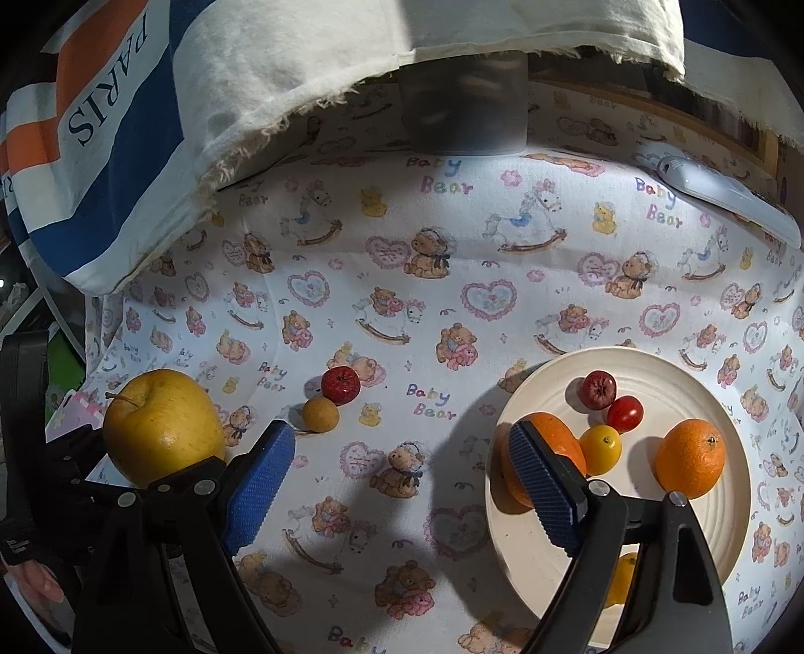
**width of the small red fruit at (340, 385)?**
around 2.8 cm

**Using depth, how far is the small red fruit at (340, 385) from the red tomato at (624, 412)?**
around 18.6 cm

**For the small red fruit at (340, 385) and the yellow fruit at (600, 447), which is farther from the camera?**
the small red fruit

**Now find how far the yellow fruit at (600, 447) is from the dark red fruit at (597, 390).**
around 4.8 cm

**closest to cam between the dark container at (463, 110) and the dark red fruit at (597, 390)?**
the dark container

